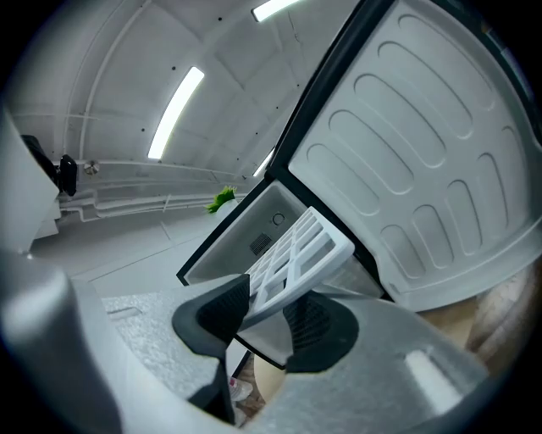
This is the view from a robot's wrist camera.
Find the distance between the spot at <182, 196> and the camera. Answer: 2.742 meters
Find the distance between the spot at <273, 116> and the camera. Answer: 3.878 meters
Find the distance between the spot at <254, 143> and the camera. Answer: 4.094 meters
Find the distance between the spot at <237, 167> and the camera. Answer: 4.330 meters
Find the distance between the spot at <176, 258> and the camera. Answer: 2.002 meters
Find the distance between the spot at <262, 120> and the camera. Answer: 3.737 meters
